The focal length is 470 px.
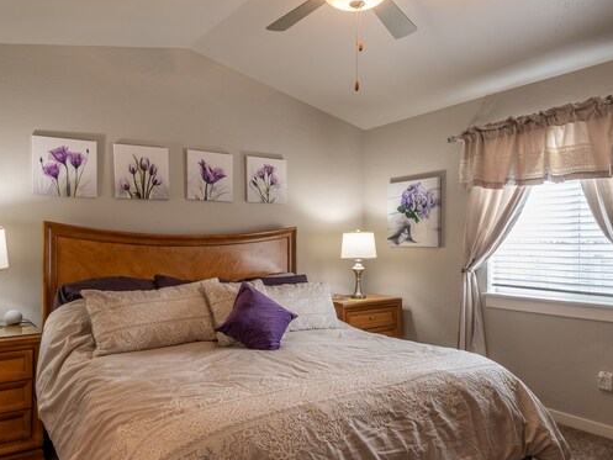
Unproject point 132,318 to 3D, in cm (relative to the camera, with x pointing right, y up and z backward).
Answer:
(-97, -49, -262)

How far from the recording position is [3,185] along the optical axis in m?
3.09

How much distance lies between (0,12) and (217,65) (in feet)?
5.41

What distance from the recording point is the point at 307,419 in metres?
1.67

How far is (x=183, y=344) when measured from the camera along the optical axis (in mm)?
2741

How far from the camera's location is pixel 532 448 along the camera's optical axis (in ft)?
7.40

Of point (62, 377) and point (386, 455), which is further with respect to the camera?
point (62, 377)

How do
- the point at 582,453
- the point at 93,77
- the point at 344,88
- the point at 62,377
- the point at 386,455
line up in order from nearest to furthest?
the point at 386,455, the point at 62,377, the point at 582,453, the point at 93,77, the point at 344,88

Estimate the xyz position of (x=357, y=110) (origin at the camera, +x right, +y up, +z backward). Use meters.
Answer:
(0.48, 1.13, -4.45)

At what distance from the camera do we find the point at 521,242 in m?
3.60

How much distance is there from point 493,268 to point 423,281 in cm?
67

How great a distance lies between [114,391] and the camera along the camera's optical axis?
1.95 m

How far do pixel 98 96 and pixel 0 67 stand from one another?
60cm

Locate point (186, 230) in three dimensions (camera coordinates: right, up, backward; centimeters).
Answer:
(-97, 0, -380)

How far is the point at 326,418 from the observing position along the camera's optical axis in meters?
1.71

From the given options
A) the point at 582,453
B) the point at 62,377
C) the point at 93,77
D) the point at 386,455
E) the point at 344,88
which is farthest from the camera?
the point at 344,88

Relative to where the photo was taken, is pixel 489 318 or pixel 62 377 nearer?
pixel 62 377

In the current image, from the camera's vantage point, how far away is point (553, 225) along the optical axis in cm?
339

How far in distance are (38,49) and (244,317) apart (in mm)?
2349

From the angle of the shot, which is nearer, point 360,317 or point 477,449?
point 477,449

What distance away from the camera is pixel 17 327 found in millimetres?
2888

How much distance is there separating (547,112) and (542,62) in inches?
13.2

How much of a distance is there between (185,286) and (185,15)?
5.87 feet
